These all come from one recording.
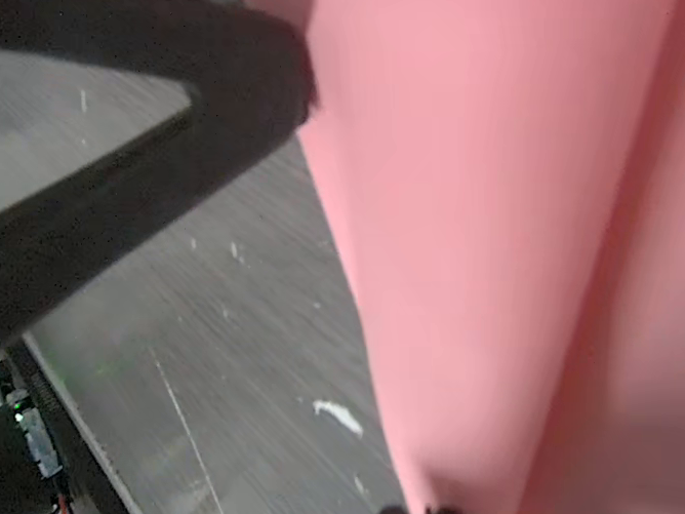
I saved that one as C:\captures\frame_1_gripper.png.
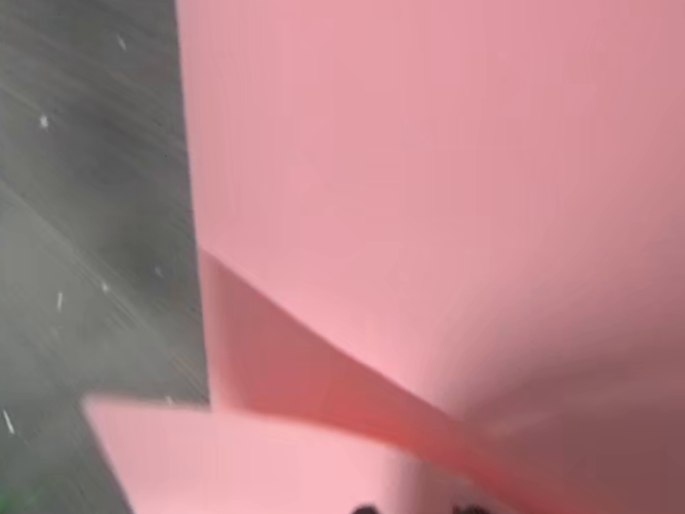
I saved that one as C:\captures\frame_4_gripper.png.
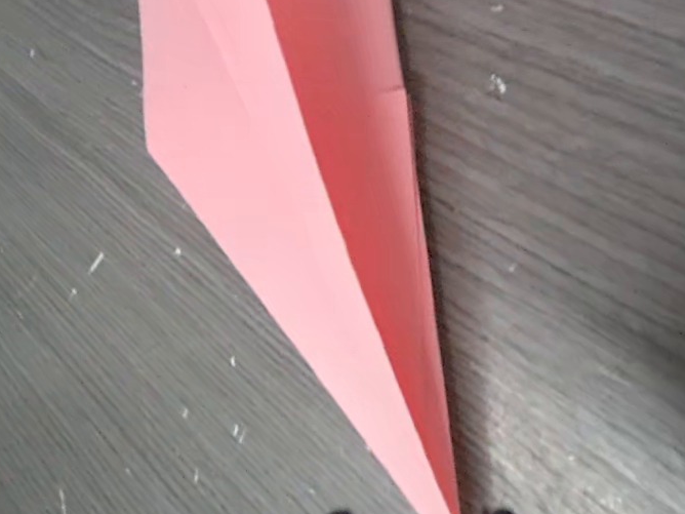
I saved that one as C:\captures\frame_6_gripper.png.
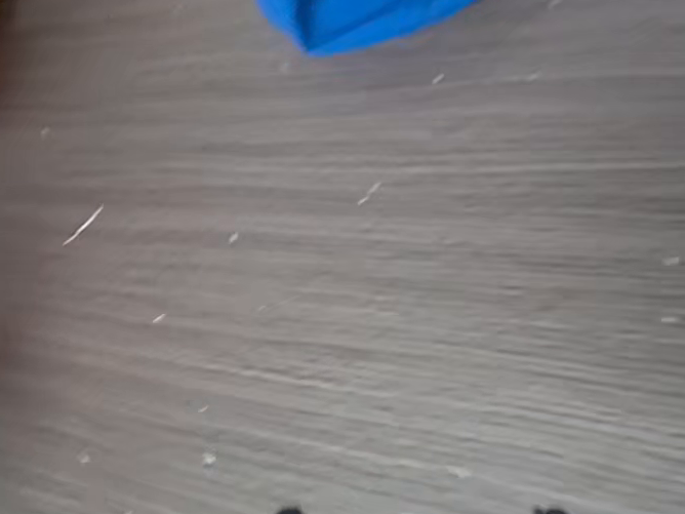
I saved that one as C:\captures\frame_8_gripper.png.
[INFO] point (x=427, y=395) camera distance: 21 centimetres.
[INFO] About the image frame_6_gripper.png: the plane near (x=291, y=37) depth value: 16 centimetres.
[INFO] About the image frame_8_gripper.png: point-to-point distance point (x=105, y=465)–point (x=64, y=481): 2 centimetres.
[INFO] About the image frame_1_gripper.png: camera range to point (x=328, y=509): 16 centimetres.
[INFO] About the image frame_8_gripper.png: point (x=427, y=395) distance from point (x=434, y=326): 2 centimetres.
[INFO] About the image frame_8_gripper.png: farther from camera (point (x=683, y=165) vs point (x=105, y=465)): Point (x=105, y=465).
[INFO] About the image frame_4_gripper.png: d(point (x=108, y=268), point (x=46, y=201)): 4 centimetres.
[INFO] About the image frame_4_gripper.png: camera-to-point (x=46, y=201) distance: 21 centimetres.
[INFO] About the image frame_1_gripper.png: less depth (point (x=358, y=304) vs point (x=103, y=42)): Point (x=103, y=42).
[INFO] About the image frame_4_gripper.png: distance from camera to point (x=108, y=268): 19 centimetres.
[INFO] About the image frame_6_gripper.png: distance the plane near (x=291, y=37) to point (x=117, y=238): 10 centimetres.
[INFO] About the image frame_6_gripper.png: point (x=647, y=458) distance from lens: 13 centimetres.
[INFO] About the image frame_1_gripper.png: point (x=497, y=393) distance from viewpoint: 9 centimetres.
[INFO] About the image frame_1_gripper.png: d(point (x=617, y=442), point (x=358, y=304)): 5 centimetres.
